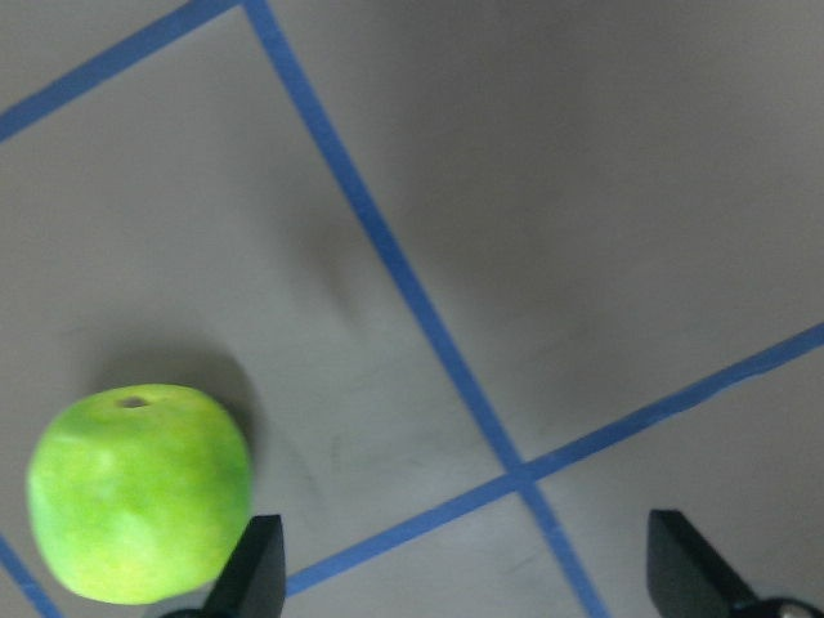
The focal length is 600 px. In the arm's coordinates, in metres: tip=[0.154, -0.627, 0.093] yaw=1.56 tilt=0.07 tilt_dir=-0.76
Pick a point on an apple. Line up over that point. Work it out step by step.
Apple: pixel (142, 470)
Spot straight below the gripper: (456, 405)
Error right in the image ≈ -0.114 m
Error up in the image ≈ -0.006 m
Image right, in the arm's axes = (cos(yaw), sin(yaw)) = (cos(1.56), sin(1.56)) = (0.011, 1.000)
Image up, in the arm's axes = (-sin(yaw), cos(yaw)) = (-1.000, 0.011)
Move = error right × image right + error up × image up = -0.114 × (0.011, 1.000) + (-0.006) × (-1.000, 0.011) = (0.005, -0.114) m
Target = tip + move = (0.154, -0.627) + (0.005, -0.114) = (0.159, -0.741) m
Length of the move = √(0.005² + (-0.114)²) = 0.114 m
Lined up already (within 0.02 m)? 0.114 ≥ 0.02, so no
